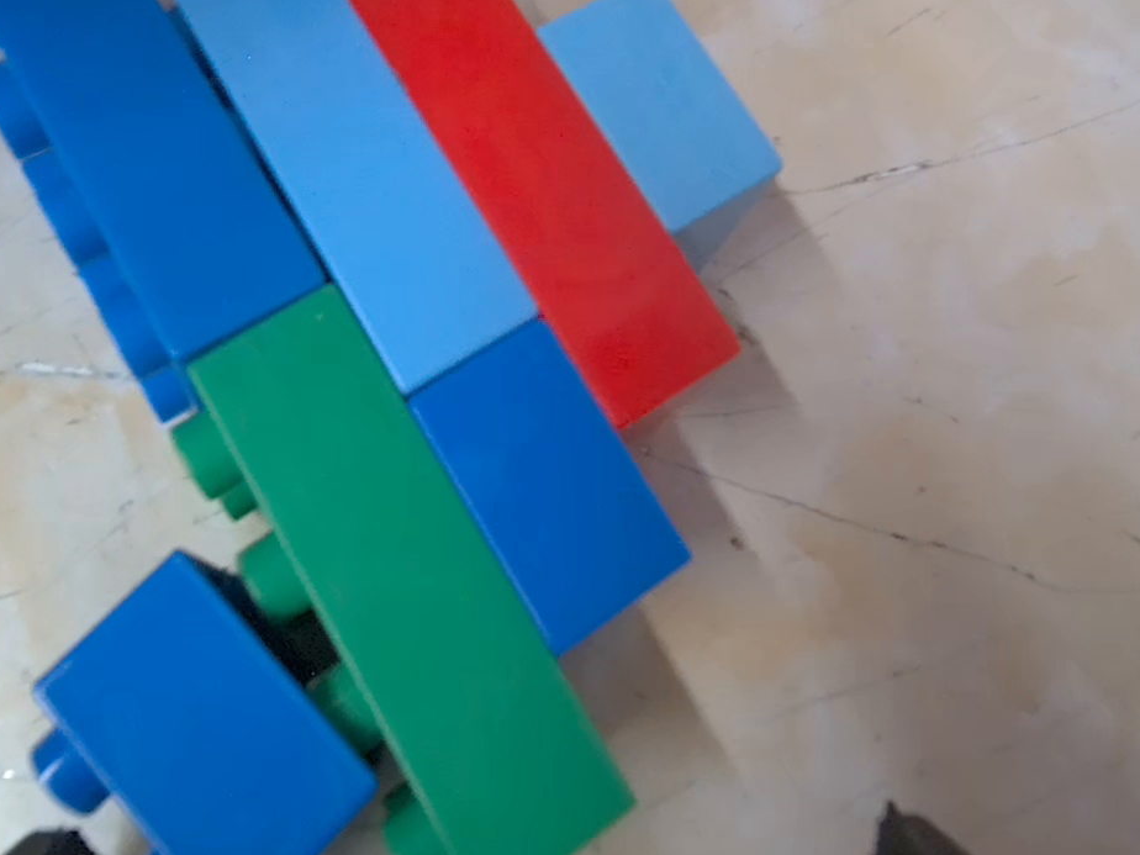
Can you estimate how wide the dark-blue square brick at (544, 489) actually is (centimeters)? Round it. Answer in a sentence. A grasp on the dark-blue square brick at (544, 489) requires a jaw opening of about 2 centimeters.
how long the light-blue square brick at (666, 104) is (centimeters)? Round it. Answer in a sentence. Based on the photo, the length of the light-blue square brick at (666, 104) is estimated at 3 centimeters.
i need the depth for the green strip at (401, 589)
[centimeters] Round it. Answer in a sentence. Measured from the camera, the green strip at (401, 589) is 9 centimeters away.
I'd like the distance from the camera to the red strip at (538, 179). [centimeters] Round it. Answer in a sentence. Seen from the camera, the red strip at (538, 179) lies at a depth of 11 centimeters.
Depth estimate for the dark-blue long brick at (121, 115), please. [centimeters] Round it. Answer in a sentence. In camera coordinates, the dark-blue long brick at (121, 115) has a depth of 10 centimeters.
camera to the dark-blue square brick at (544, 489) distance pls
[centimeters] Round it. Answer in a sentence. The dark-blue square brick at (544, 489) lies at roughly 10 centimeters from the camera.
